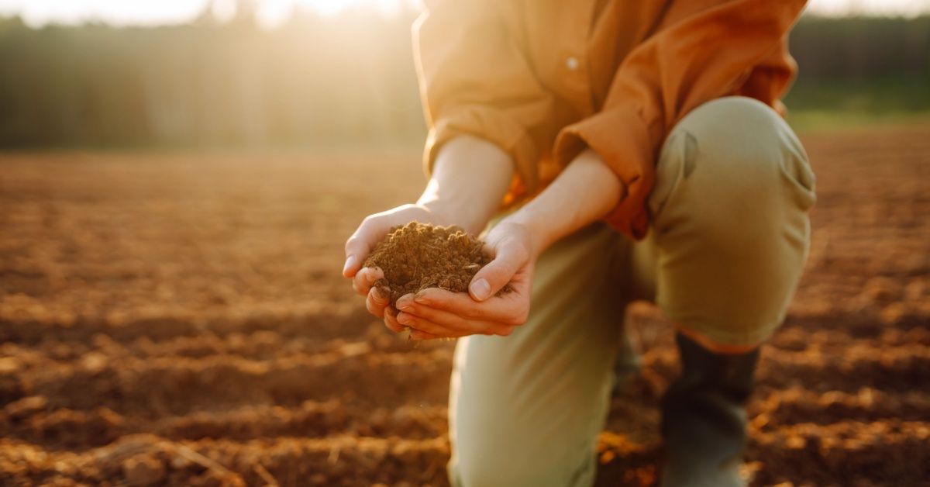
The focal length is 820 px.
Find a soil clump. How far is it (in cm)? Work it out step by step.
Location: (426, 259)
Edges: (364, 264), (489, 255)
Size in the image = √((489 − 364)² + (264 − 255)²) = 125 px
Real size ≈ 11.0 cm
Depth = focal length × real size ÷ size in the image = 820 × 11.0 ÷ 125 = 72.2 cm
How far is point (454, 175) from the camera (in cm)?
86.8
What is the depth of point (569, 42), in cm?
90.7
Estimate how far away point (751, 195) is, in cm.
77.8
